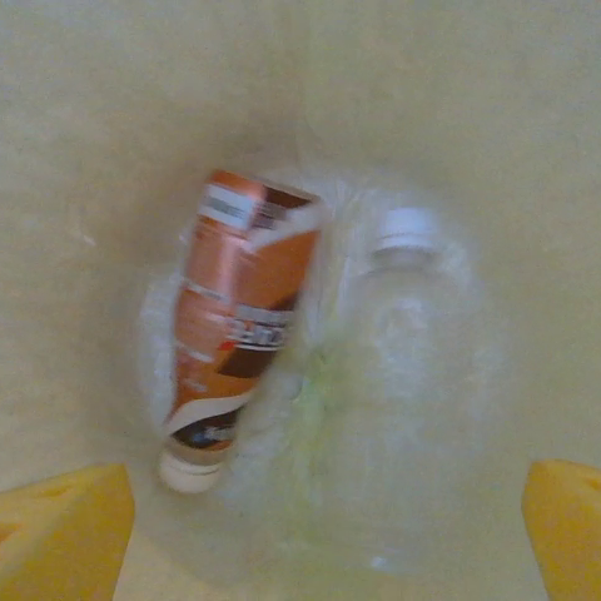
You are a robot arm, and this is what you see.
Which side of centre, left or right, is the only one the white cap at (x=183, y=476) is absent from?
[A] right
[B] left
A
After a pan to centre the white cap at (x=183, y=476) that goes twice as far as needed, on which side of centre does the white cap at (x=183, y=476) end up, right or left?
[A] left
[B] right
B
